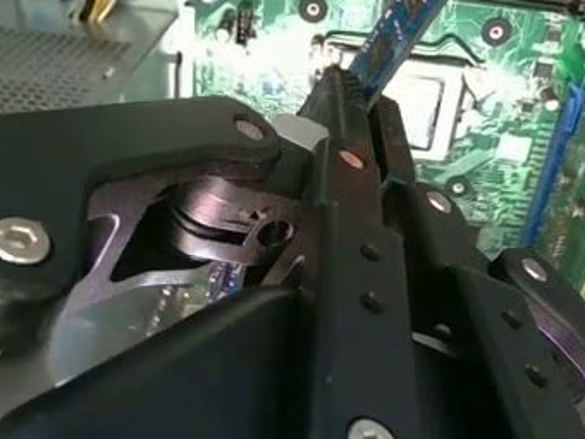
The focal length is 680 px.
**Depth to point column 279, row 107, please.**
30.3 centimeters

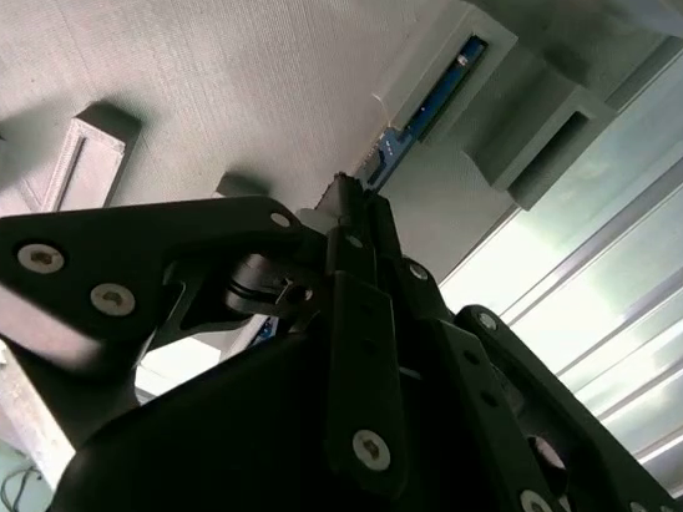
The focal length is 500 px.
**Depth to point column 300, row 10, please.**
13.9 centimeters

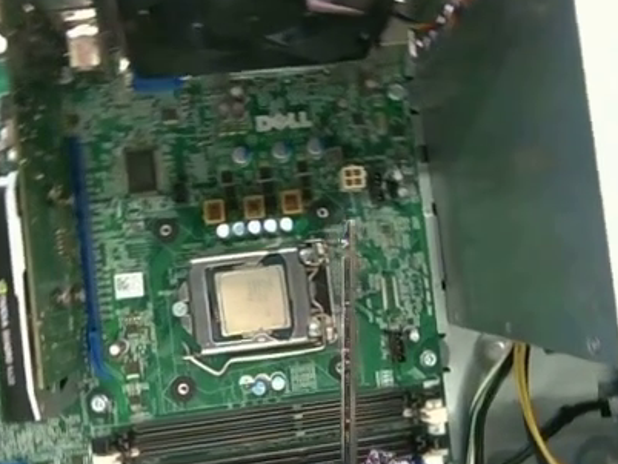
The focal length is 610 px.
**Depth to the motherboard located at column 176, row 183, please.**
29.1 centimeters

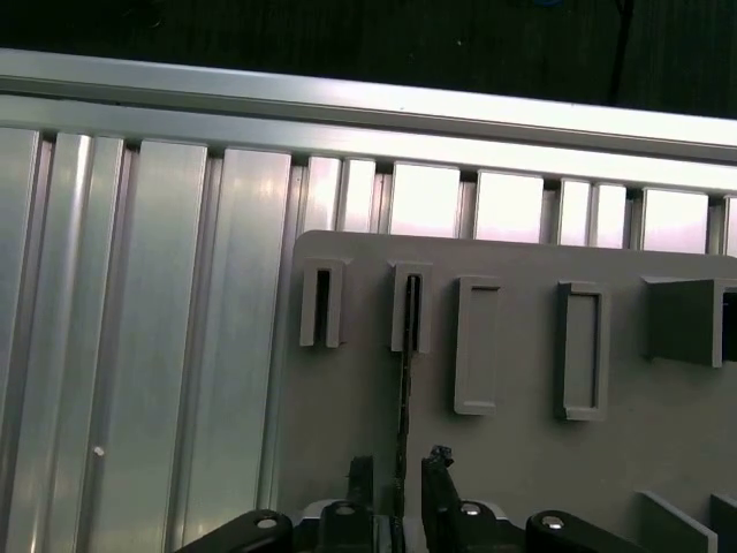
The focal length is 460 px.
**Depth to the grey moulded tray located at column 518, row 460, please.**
20.2 centimeters

